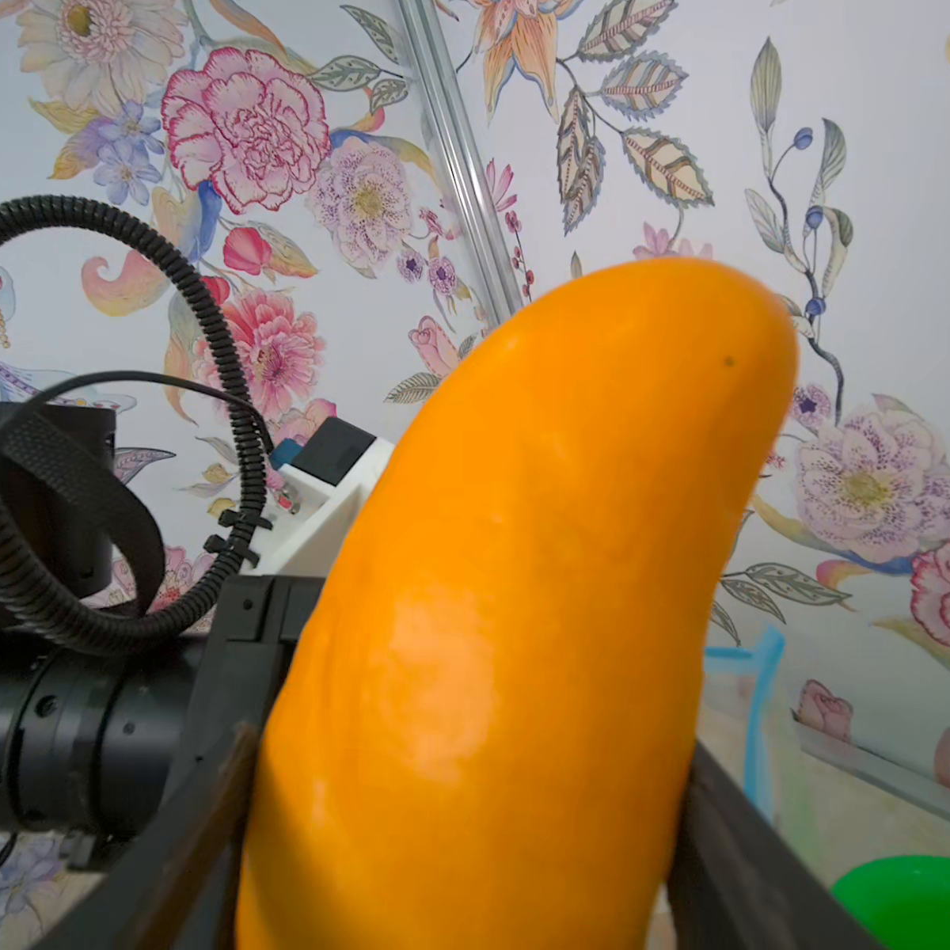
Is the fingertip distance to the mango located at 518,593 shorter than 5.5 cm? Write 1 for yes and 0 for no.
1
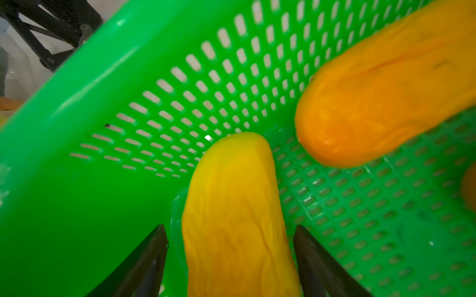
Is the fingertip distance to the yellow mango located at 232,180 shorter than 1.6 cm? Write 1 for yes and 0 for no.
0
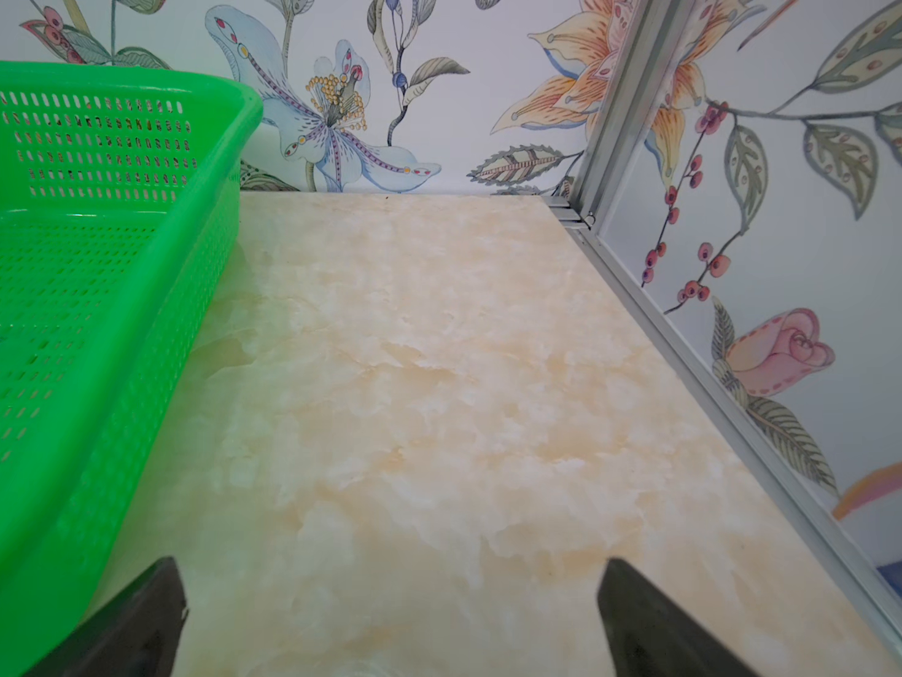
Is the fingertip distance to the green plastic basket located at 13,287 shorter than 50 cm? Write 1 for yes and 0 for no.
1
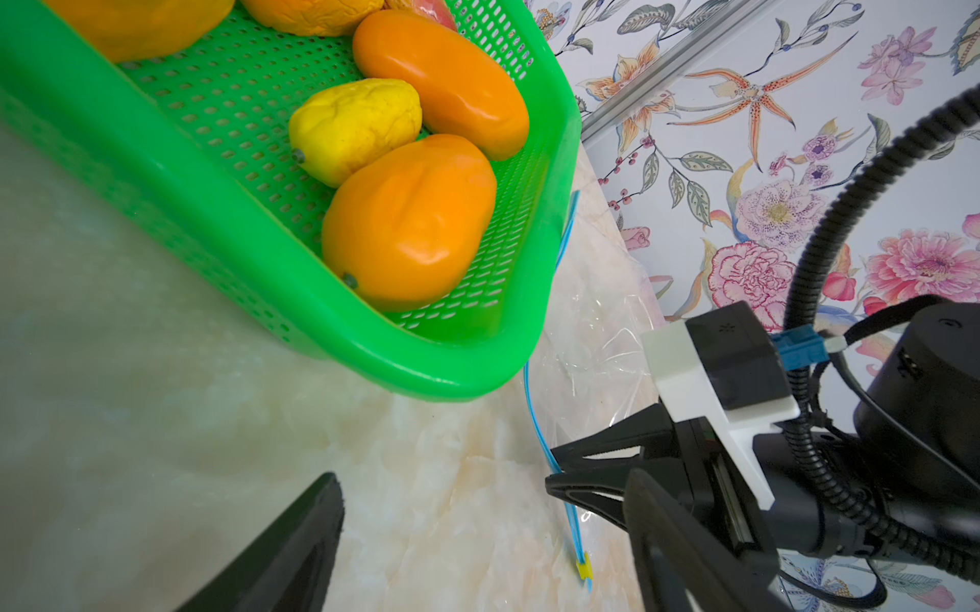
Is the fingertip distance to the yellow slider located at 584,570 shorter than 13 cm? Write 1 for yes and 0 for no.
0
